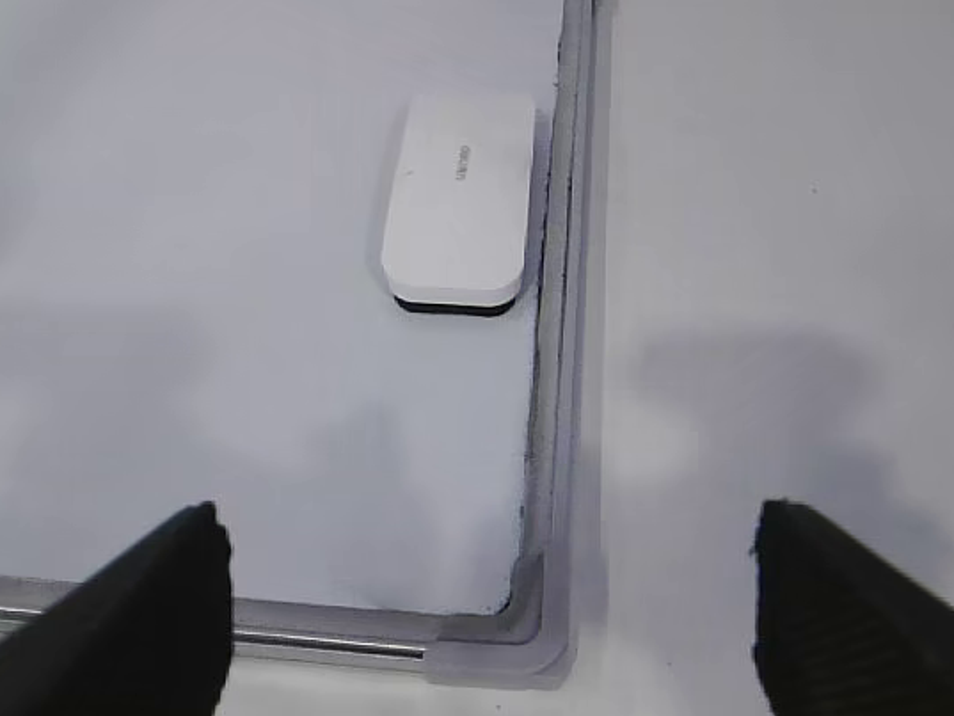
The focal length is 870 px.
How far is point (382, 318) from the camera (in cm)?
38.8
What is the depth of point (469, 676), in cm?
29.5
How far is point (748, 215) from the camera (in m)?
0.437
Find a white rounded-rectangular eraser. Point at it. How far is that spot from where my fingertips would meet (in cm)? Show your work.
Where the fingertips would meet: at (491, 557), depth ≈ 12.1 cm
White rounded-rectangular eraser: at (453, 247), depth ≈ 37.2 cm
Forward = object depth - fingertip depth = 37.2 - 12.1 = 25.1 cm
Right of the fingertips ≈ -1.8 cm
Down from the fingertips ≈ -8.0 cm
Straight-line distance = √(forward² + right² + down²) = √(25.1² + (-1.8)² + (-8.0)²) = 26.4 cm
